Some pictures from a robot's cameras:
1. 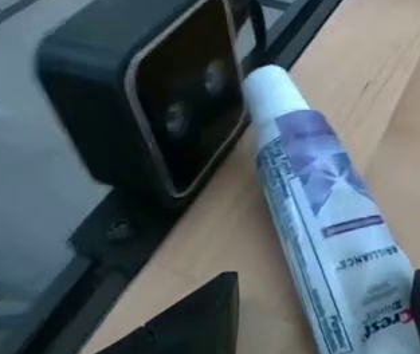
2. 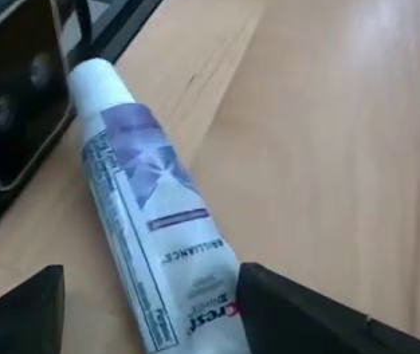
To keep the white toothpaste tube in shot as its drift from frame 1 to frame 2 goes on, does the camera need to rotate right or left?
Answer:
left
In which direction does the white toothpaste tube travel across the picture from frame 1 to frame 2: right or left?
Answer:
left
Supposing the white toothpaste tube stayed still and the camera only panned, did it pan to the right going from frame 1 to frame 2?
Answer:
yes
